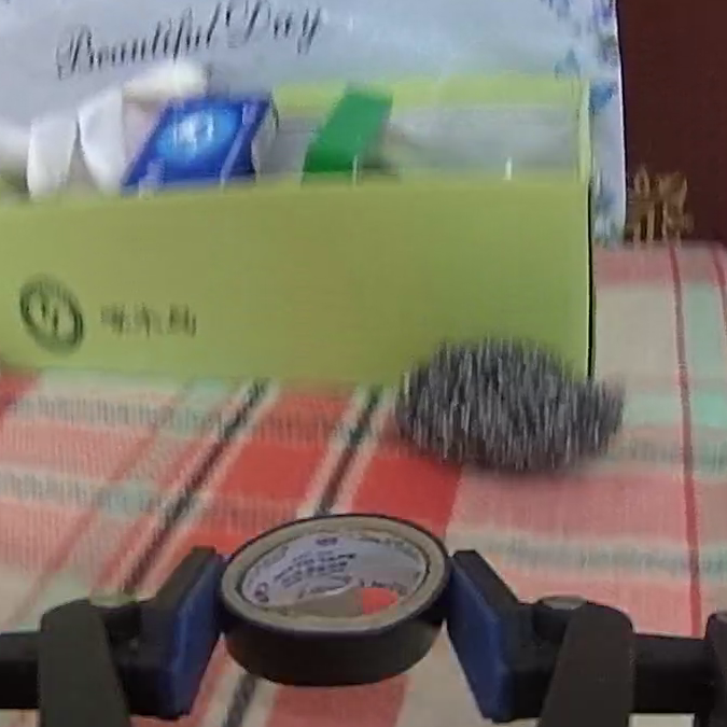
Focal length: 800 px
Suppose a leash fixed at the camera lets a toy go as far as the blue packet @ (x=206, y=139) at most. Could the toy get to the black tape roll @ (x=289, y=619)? yes
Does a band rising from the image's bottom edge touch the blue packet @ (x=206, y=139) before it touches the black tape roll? no
